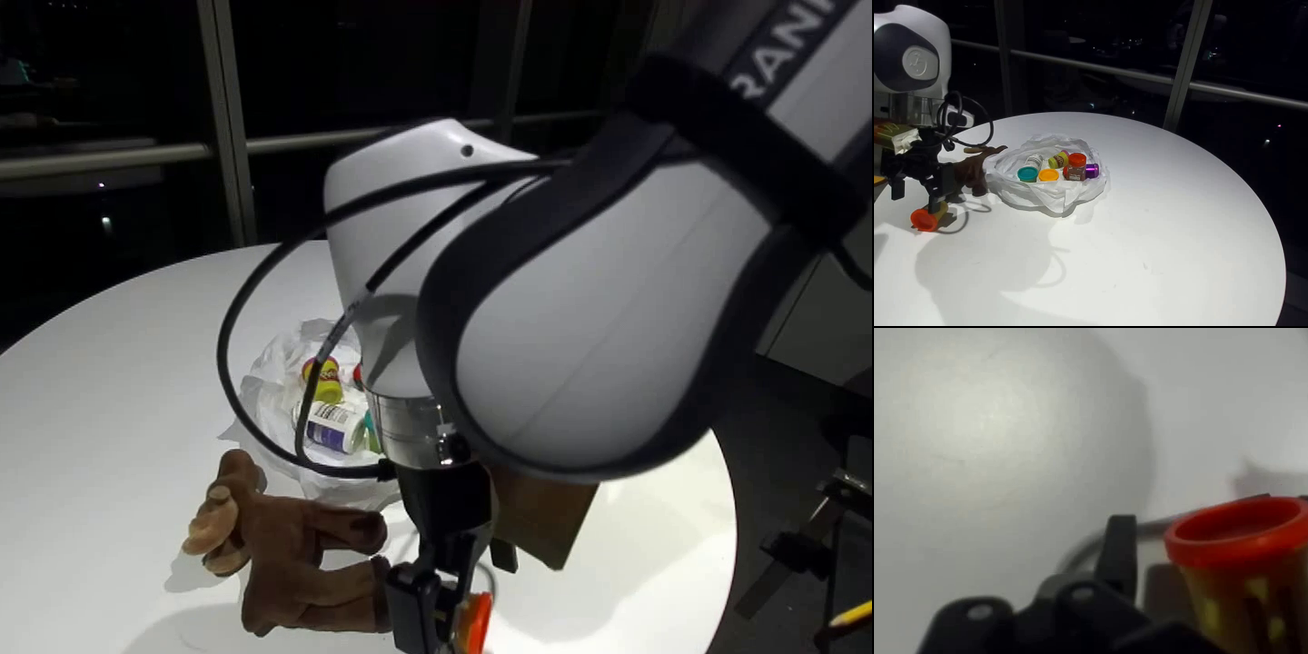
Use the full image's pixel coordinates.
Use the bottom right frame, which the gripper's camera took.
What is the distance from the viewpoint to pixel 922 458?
0.232 meters

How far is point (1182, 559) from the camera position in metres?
0.180

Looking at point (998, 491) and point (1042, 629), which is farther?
point (998, 491)

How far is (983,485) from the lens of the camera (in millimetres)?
230

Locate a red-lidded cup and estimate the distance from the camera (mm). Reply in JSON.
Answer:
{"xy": [1249, 584], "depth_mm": 174}

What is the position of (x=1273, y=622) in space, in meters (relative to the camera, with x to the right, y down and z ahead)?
(0.057, 0.042, 0.177)

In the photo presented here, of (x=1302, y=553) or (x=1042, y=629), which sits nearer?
(x=1042, y=629)

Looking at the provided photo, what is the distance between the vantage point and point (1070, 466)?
0.225 metres

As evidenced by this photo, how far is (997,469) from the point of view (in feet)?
0.750

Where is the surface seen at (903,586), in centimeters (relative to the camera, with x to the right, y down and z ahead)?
(-7.0, 3.6, 23.6)

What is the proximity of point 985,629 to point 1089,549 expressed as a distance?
0.119 m

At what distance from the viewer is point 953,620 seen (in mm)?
111

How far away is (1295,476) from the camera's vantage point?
212 millimetres

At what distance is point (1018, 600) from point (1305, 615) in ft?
0.354

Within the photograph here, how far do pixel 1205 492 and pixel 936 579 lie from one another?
0.108 m

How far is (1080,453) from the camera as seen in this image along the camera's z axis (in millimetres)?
224

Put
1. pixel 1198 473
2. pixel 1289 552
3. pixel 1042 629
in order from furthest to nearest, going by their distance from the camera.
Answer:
pixel 1198 473
pixel 1289 552
pixel 1042 629

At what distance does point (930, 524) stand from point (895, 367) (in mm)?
61
